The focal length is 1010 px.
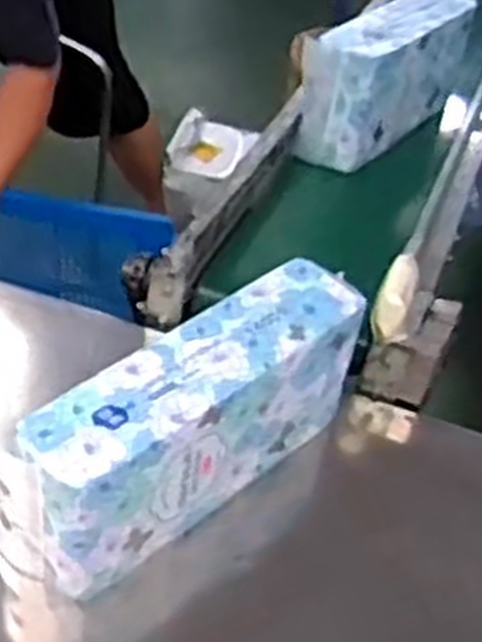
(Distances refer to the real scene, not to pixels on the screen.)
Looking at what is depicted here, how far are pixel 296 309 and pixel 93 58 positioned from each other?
1177 mm

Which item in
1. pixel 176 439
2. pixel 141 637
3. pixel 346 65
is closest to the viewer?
pixel 176 439

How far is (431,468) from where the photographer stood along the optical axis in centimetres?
110.1

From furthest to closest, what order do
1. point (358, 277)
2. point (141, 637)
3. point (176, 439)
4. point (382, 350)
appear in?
point (358, 277)
point (382, 350)
point (141, 637)
point (176, 439)

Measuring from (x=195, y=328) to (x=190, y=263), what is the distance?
22.9cm

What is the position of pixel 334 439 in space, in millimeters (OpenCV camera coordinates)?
(105, 134, 1140)

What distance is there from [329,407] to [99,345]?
0.832 feet

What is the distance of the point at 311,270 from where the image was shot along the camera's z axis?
976 millimetres

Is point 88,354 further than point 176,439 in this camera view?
Yes

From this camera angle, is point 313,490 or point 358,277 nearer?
point 313,490

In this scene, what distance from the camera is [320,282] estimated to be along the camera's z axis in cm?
96.3

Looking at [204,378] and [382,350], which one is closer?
[204,378]

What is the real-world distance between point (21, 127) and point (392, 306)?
814 mm

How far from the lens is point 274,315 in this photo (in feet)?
3.032

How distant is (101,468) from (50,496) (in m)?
0.047

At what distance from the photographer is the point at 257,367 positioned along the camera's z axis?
34.12 inches

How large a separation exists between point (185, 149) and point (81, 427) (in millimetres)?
714

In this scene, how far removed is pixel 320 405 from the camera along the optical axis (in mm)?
1018

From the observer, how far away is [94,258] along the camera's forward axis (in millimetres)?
2014

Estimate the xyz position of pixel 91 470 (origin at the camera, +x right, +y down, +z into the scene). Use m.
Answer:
(-0.114, 0.114, 0.758)

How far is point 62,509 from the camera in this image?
2.528 feet

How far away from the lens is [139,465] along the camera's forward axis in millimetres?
788

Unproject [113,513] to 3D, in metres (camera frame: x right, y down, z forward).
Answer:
(-0.102, 0.154, 0.798)
